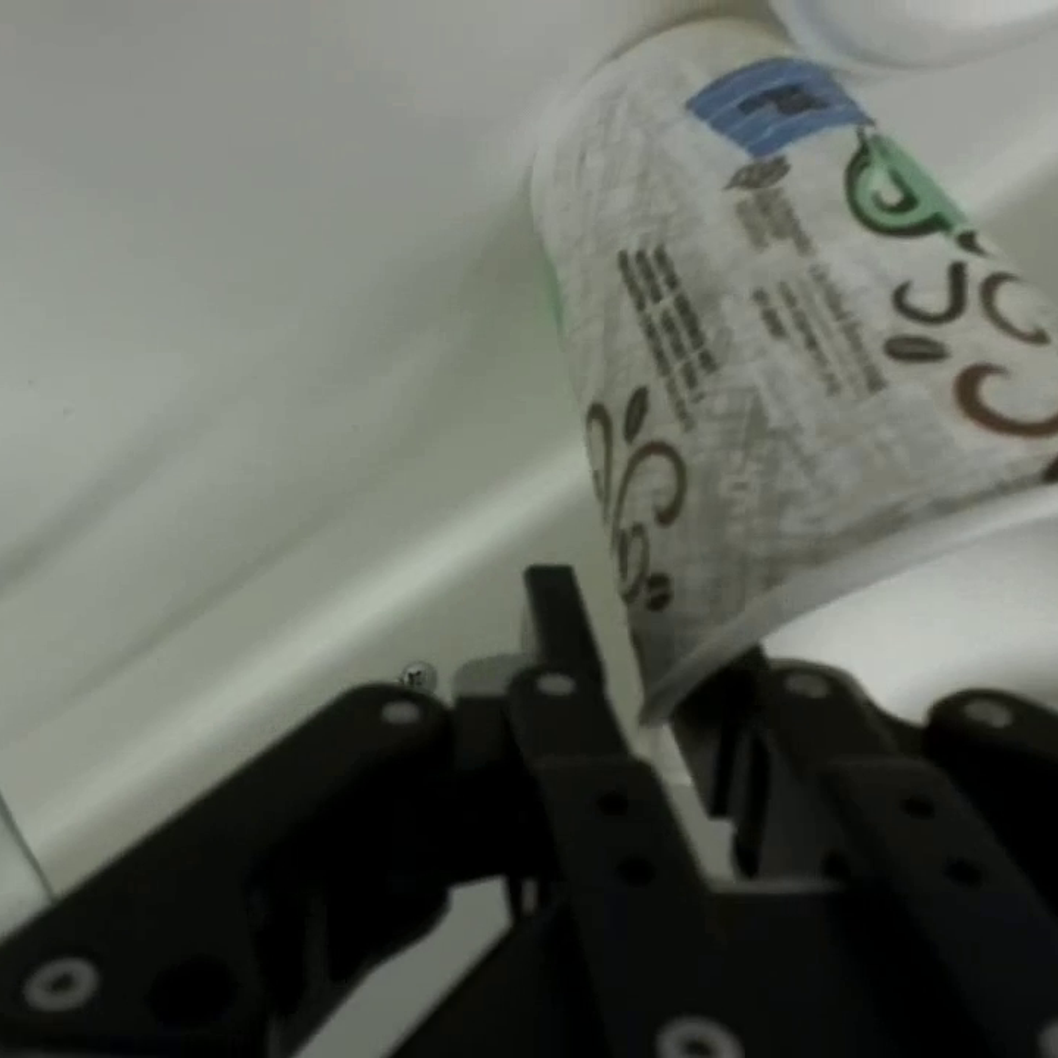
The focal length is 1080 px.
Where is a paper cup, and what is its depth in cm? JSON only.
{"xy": [902, 504], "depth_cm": 12.4}
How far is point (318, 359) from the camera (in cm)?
22.5
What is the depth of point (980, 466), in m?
0.122
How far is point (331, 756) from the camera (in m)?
0.112
